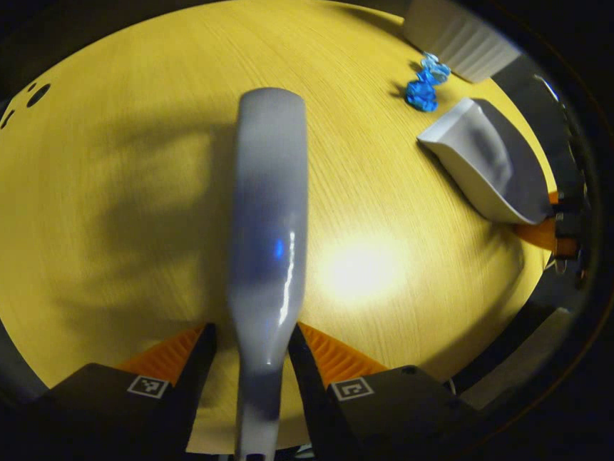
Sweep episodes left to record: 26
Prompt: Depth estimate for the spot at pixel (205, 192), please. Report lengths in cm.
Response: About 13.3 cm from the camera.

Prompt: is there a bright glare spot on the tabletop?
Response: Yes, there is.

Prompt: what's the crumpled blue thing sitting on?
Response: The wood-grain tabletop

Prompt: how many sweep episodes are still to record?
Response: 26 episodes

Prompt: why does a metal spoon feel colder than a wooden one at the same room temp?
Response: Metal conducts heat away from your hand faster than wood does.

Prompt: Determine the additional camera distance of the spot at pixel (411, 294) over the desk @ (119, 178). Report lengths in cm.
Response: The spot at pixel (411, 294) sits 4.6 cm further back.

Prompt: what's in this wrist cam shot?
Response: A gripper with orange fingers holds a grey handled tool over a yellowish wood-grain table, with a grey scoop-like piece, a crumpled blue item and a whitish container off to the right.

Prompt: i need the depth for the point @ (267, 235)
Report lengths in cm.
Response: 9.4 cm or so.

